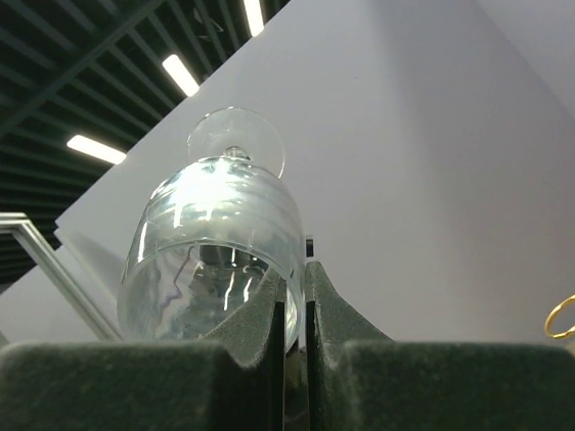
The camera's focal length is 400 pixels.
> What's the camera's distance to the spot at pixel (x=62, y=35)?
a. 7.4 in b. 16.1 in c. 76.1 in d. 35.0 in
c.
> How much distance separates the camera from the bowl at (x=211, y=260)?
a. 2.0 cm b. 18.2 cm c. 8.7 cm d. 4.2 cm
b.
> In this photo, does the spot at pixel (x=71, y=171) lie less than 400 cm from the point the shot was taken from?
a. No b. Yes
b.
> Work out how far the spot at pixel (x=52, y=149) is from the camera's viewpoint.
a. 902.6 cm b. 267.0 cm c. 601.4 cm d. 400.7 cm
b.
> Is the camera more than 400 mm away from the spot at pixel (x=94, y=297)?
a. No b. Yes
b.
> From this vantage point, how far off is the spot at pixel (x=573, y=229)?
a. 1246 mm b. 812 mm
b.
